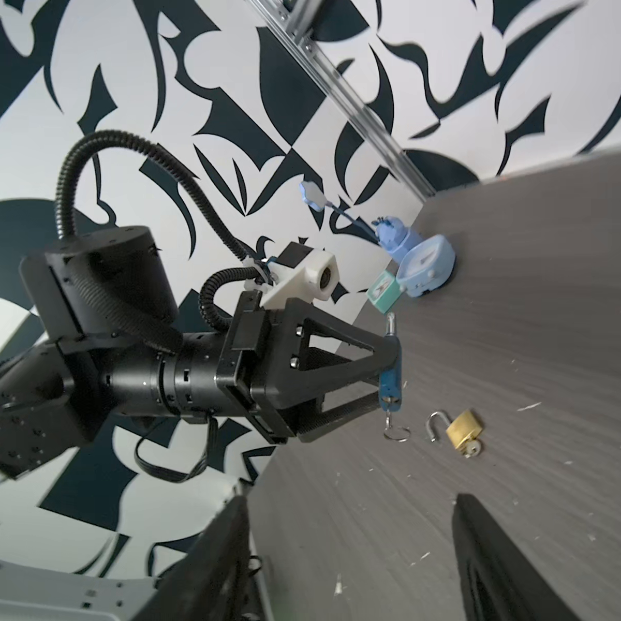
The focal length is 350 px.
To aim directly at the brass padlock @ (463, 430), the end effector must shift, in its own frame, down.
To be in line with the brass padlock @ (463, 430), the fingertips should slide 0.12 m to the right.
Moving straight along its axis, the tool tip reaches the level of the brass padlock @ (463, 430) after 0.22 m.
